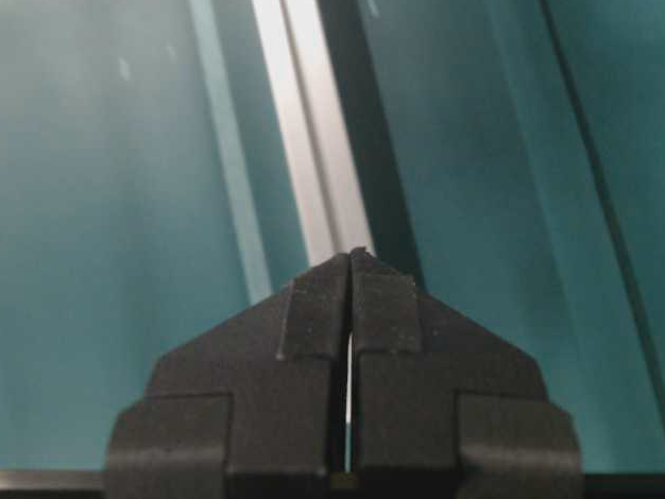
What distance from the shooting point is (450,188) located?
36.1 cm

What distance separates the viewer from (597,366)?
0.34m

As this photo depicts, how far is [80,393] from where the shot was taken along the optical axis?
0.36 metres

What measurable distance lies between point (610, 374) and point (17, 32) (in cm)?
37.1

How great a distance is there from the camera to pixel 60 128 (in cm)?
38.4

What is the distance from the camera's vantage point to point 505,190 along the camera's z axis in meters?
0.36

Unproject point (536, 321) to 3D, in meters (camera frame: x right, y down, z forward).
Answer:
(0.103, 0.036, 0.348)

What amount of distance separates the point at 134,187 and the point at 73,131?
4.8 centimetres

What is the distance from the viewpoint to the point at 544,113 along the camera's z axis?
0.36m

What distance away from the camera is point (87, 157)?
1.248 feet

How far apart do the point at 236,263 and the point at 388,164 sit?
0.10 meters

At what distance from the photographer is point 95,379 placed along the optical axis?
0.36 meters

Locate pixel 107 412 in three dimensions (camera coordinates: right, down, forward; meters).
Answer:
(-0.118, 0.085, 0.359)

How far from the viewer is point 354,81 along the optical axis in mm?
371

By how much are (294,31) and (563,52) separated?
142mm

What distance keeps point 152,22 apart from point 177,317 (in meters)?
0.17

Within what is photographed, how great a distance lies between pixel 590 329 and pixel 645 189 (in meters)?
0.08

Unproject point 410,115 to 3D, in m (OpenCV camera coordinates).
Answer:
(0.041, -0.071, 0.368)
